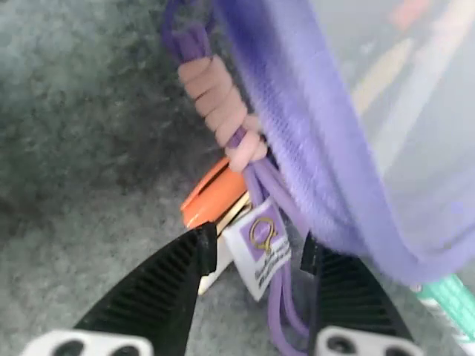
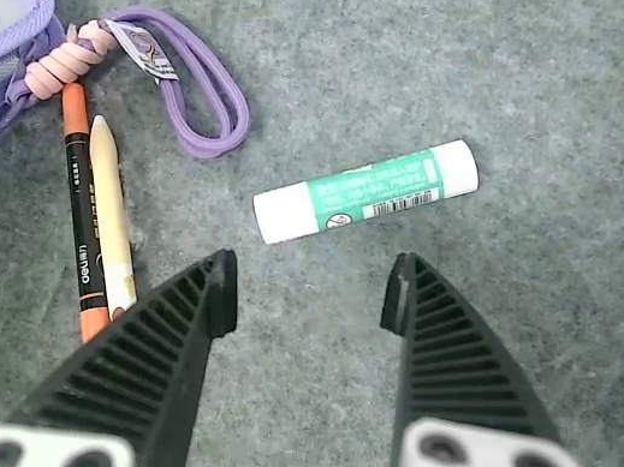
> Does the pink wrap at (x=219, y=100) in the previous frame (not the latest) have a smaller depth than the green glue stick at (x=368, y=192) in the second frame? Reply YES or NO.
YES.
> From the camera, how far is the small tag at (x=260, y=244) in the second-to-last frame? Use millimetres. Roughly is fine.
130
